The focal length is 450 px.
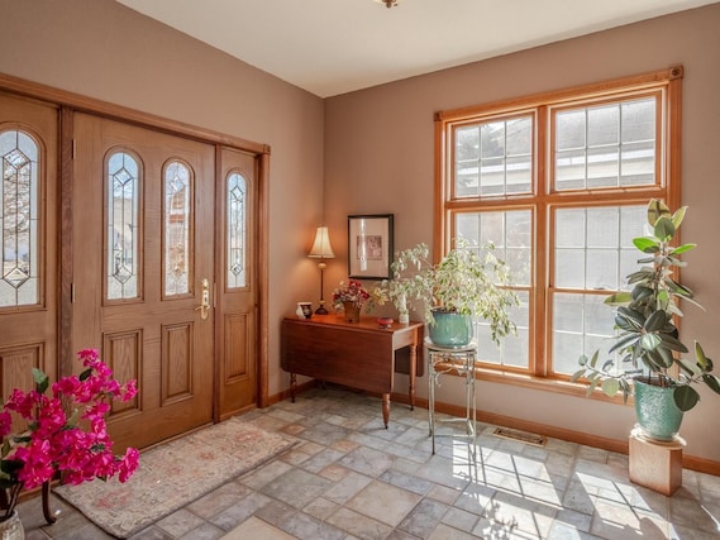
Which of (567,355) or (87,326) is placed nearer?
(87,326)

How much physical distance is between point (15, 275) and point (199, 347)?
123 cm

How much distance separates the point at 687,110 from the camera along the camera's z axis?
2679mm

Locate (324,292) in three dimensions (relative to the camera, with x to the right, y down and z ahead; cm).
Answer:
(-34, 22, 437)

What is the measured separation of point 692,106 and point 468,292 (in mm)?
1746

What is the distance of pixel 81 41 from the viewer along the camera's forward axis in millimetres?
2545

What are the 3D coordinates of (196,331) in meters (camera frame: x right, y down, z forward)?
(-1.18, 0.45, 3.26)

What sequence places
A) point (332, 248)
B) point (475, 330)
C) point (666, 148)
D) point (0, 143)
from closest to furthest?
point (0, 143)
point (666, 148)
point (475, 330)
point (332, 248)

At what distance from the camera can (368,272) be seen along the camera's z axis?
4015 mm

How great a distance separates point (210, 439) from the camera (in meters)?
3.10

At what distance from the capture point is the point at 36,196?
7.95ft

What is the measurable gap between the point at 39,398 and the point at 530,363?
297cm

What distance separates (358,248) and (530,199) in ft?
5.01

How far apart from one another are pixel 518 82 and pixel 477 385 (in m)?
2.30

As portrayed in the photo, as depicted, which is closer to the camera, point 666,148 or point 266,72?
point 666,148

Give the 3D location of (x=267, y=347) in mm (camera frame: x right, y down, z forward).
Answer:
(-777, 651, 3779)

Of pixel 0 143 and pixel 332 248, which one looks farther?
pixel 332 248

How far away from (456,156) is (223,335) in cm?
235

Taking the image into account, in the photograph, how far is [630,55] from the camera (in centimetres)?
286

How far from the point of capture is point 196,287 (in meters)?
3.25

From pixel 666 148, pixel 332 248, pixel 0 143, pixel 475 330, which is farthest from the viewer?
pixel 332 248

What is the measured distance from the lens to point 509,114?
336cm

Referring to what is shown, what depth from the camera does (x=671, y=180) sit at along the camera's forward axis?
272 cm
